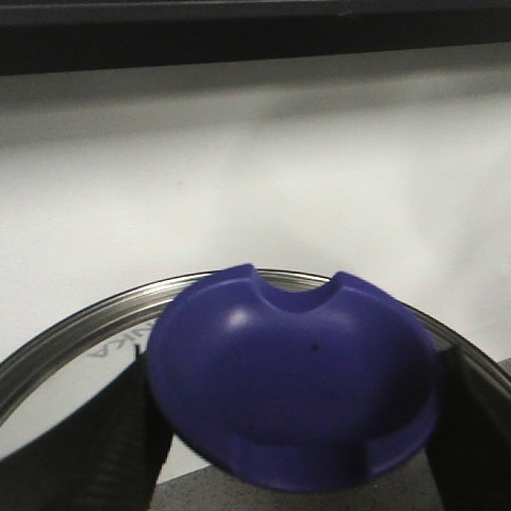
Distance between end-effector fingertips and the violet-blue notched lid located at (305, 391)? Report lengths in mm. Around 5 millimeters to the violet-blue notched lid located at (305, 391).
